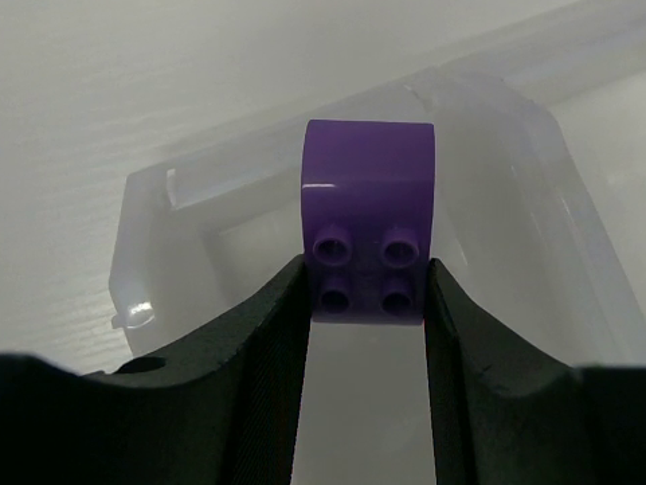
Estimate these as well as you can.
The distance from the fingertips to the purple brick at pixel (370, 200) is 0.03 meters.
